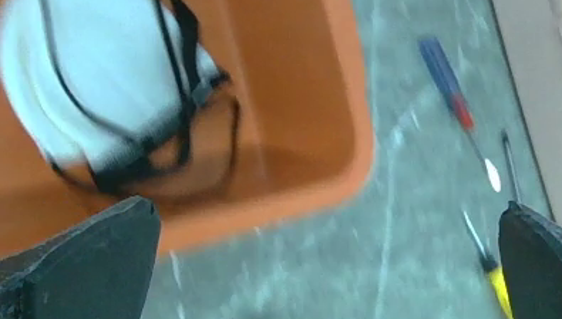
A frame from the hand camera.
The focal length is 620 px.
Estimate the true distance between the spot at pixel (262, 37) and the spot at pixel (557, 83). Answer in centimeters. Round it. -> 33 cm
Which of the two, the spot at pixel (373, 177) or the spot at pixel (32, 30), is further from the camera? -> the spot at pixel (373, 177)
Along the viewing direction, how far away is the spot at pixel (468, 204) (centimeters)? Round it. -> 61 cm
Measured from the camera, is the spot at pixel (262, 37) farther than the spot at pixel (557, 83)? -> no
Let me know the depth of the spot at pixel (178, 182). Answer in centimeters. Round it. -> 46 cm
How far away from the viewer does the spot at pixel (266, 285) sit (centimeters)? Round it. -> 48 cm
